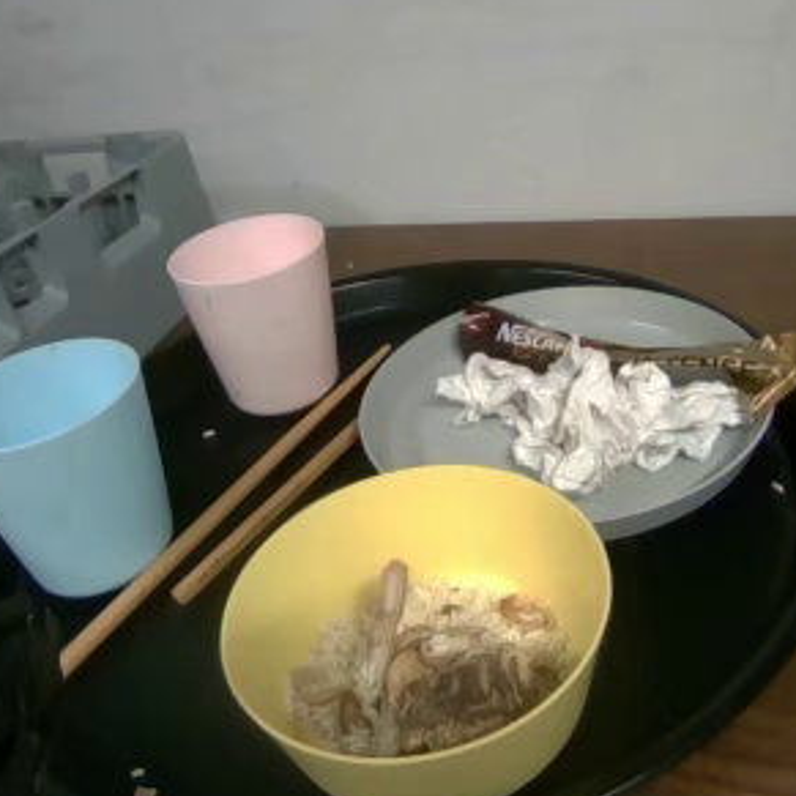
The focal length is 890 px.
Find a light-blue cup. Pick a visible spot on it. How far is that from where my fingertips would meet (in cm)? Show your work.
Where the fingertips would meet: pixel (474, 647), depth: about 9.5 cm
Light-blue cup: pixel (20, 458), depth: about 30.5 cm
Ahead = object depth - fingertip depth = 30.5 - 9.5 = 21.0 cm
Right of the fingertips: about -15.7 cm
Down from the fingertips: about 1.2 cm
Straight-line distance = sqrt(ahead^2 + right^2 + down^2) = sqrt(21.0^2 + (-15.7)^2 + 1.2^2) = 26.2 cm
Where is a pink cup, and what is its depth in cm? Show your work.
Location: (285, 299)
Edges: (240, 218), (268, 413)
Span in the image = sqrt((268 - 240)^2 + (413 - 218)^2) = 197 px
Physical span: about 10.1 cm
Distance from the camera = focal length * physical span / span in the image = 890 * 10.1 / 197 = 45.6 cm
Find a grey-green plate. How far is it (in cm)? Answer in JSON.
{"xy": [633, 318], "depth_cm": 46.6}
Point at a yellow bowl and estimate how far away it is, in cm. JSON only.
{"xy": [480, 526], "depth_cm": 32.3}
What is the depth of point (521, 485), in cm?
31.6
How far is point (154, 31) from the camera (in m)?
0.652
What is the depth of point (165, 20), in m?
0.645
